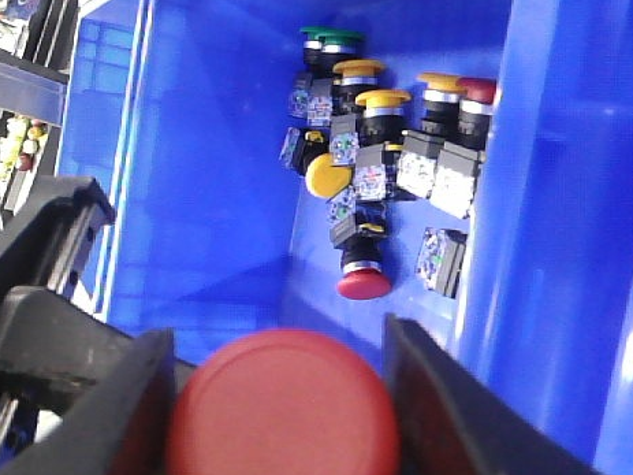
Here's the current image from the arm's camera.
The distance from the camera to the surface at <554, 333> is 187 millimeters.
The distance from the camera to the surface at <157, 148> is 553 millimeters.
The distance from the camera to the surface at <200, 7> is 536 millimeters.
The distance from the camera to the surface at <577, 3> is 169 millimeters.
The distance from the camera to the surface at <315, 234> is 580 millimeters.
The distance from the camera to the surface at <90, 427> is 82 millimeters.
